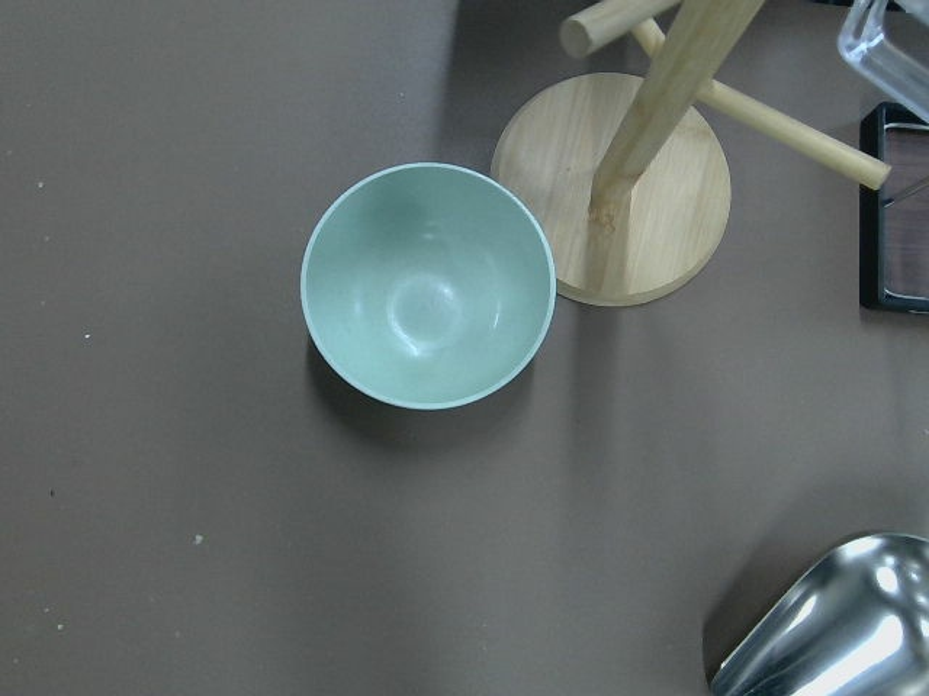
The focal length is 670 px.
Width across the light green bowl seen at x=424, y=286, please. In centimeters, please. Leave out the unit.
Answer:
13.3
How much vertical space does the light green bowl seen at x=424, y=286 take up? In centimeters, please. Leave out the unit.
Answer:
5.3
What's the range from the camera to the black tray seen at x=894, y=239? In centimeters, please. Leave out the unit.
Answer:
41.3
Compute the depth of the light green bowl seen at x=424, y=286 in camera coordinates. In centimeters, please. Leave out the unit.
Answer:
39.9
